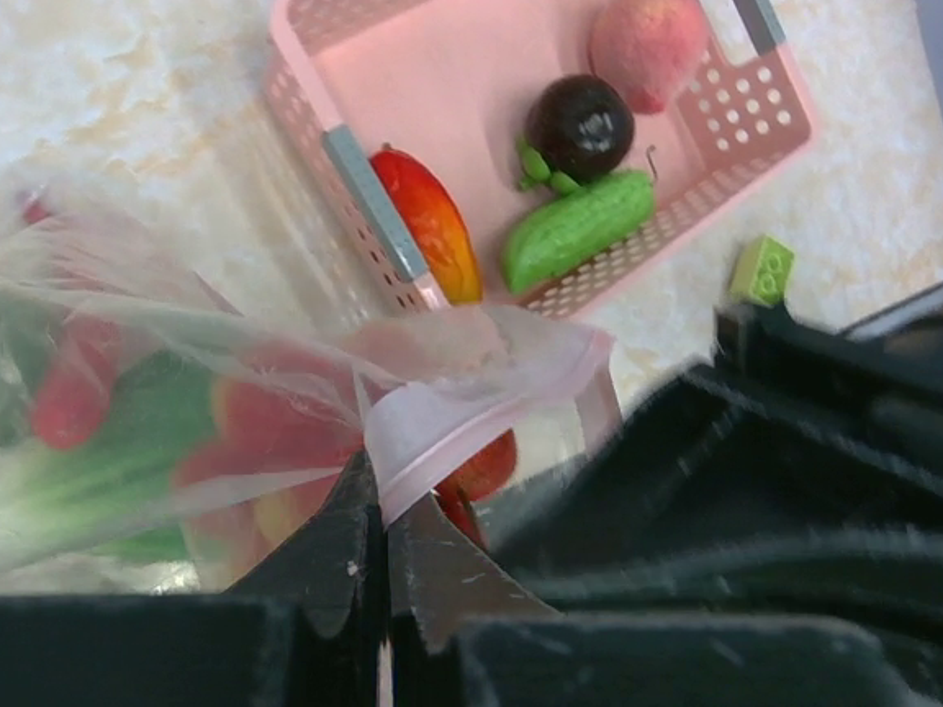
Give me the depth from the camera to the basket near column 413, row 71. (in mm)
430 millimetres, roughly.
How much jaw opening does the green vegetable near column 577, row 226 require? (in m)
Probably around 0.038 metres.
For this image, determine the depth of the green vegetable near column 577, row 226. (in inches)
Estimated at 16.6 inches.
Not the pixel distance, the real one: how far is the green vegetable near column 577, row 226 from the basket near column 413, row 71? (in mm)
Around 138 millimetres.
